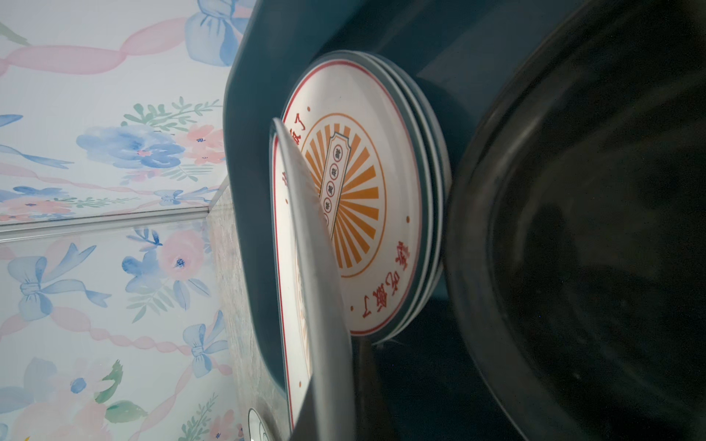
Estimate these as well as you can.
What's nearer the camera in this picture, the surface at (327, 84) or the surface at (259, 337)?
The surface at (327, 84).
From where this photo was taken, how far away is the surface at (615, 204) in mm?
80 mm.
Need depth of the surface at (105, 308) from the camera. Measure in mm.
651 mm.
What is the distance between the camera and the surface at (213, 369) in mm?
755 mm.
